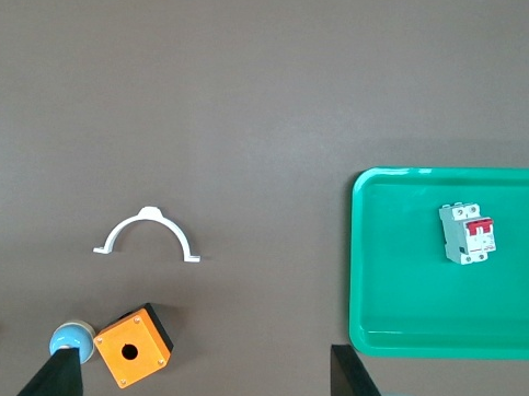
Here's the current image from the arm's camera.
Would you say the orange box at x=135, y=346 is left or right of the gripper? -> left
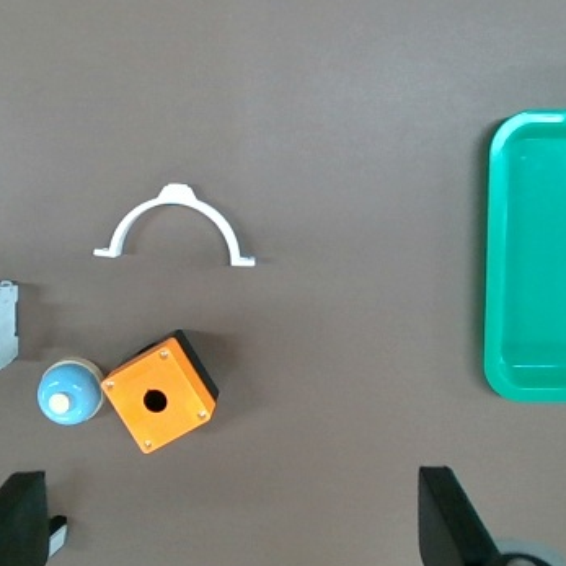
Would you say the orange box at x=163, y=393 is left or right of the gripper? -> left
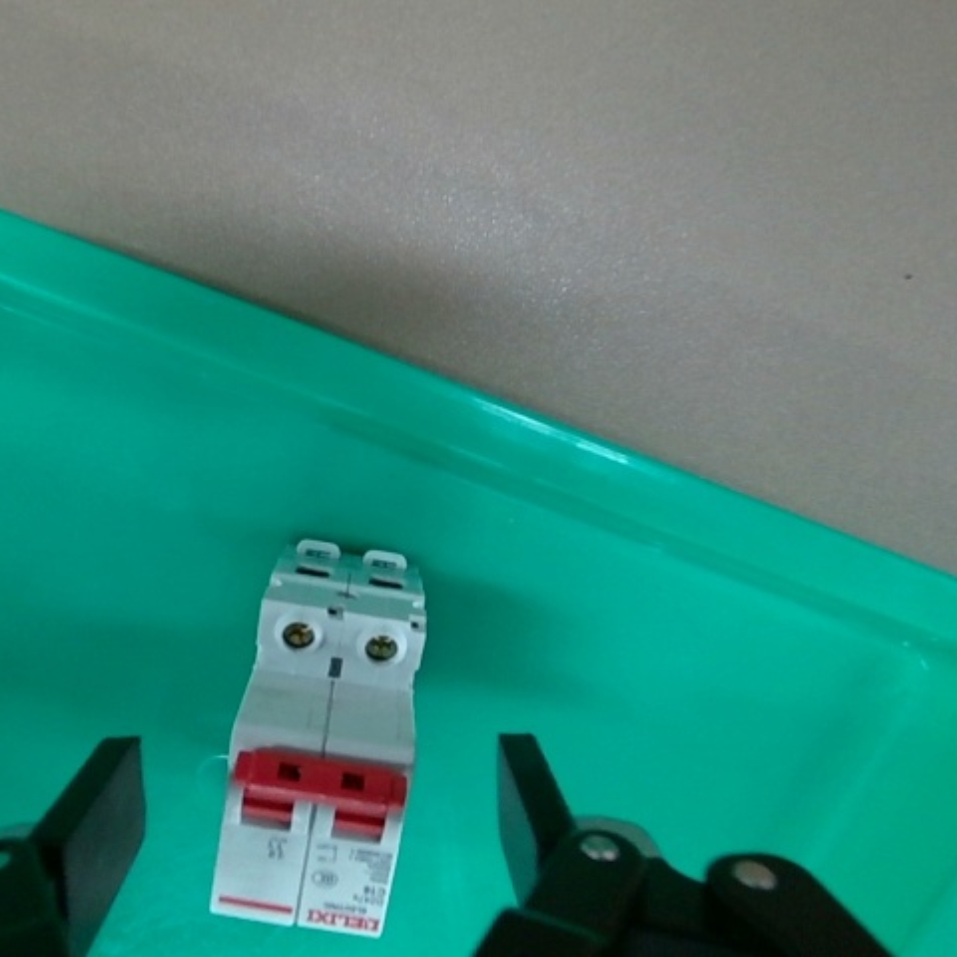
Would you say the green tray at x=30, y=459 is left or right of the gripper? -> left
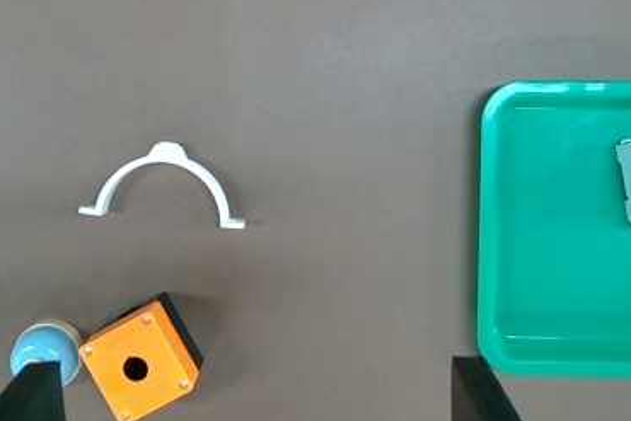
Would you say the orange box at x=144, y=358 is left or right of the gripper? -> left
